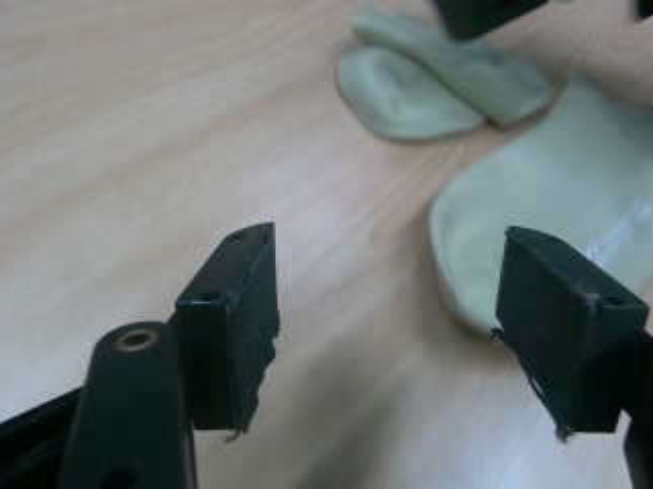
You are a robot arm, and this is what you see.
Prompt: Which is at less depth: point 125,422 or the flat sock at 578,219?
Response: Point 125,422.

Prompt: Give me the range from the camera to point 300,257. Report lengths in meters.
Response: 0.147m.

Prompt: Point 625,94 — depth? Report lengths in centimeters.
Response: 23.9cm.

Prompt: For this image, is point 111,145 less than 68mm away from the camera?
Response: No.

